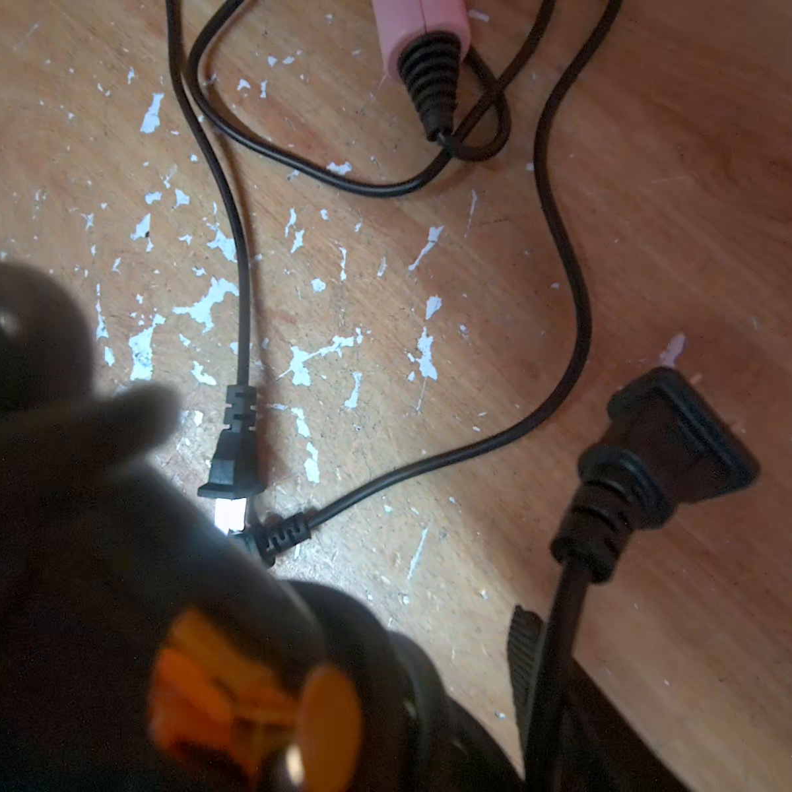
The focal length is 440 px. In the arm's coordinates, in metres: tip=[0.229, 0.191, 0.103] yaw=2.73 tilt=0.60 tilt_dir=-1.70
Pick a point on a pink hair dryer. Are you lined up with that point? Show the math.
Pink hair dryer: pixel (424, 28)
Spot straight below the gripper: (416, 545)
Offset right in the picture ≈ 0.007 m
Offset up in the picture ≈ 0.177 m
Picture right, in the arm's axes = (cos(yaw), sin(yaw)) = (cos(2.73), sin(2.73)) = (-0.916, 0.400)
Picture up, in the arm's axes = (-sin(yaw), cos(yaw)) = (-0.400, -0.916)
Move = offset right × picture right + offset up × picture up = 0.007 × (-0.916, 0.400) + 0.177 × (-0.400, -0.916) = (-0.077, -0.159) m
New position = tip + move = (0.229, 0.191) + (-0.077, -0.159) = (0.152, 0.032) m
Distance to move = √((-0.077)² + (-0.159)²) = 0.177 m
Lined up (within 0.02 m)? 0.177 ≥ 0.02, so no
